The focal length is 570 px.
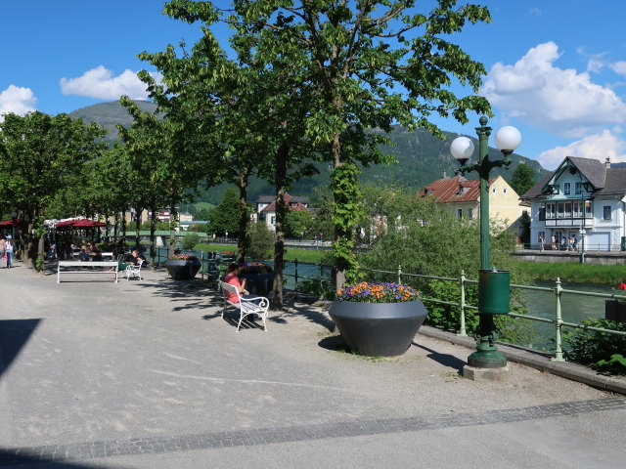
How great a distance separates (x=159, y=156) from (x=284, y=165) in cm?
535

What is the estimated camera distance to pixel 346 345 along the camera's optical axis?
9.52 meters

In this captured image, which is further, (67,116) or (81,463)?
(67,116)

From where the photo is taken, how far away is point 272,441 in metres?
5.33

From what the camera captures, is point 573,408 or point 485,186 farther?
point 485,186

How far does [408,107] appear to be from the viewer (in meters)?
11.3

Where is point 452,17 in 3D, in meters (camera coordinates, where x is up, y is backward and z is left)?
(4.06, -10.66, -2.60)

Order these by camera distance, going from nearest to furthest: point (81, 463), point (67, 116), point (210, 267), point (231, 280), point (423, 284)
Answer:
1. point (81, 463)
2. point (231, 280)
3. point (423, 284)
4. point (210, 267)
5. point (67, 116)

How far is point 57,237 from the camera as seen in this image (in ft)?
152

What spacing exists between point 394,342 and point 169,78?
6.73 meters

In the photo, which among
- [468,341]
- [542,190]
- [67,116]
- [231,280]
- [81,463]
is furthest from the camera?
[542,190]

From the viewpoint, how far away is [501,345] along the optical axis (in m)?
9.39

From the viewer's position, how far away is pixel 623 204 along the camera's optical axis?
2409 inches

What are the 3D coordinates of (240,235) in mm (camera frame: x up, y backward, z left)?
(-51, -19938, 2542)

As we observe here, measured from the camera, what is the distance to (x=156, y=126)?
21016mm

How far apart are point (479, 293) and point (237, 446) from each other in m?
4.15

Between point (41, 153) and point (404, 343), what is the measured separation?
23.0 m

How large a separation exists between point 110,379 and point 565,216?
68301mm

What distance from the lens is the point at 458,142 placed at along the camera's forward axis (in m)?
8.60

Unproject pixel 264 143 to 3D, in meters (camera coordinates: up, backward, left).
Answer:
(2.10, -13.13, 1.11)

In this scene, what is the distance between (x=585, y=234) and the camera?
6531cm

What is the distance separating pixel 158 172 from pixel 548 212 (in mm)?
64249

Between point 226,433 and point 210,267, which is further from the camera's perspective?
point 210,267
